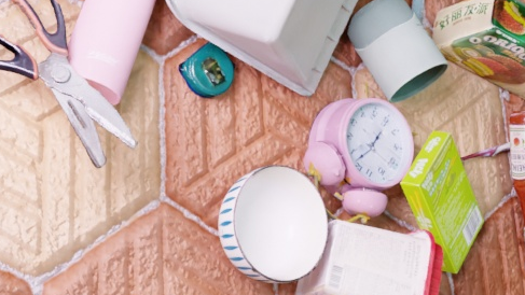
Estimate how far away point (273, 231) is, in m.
0.973
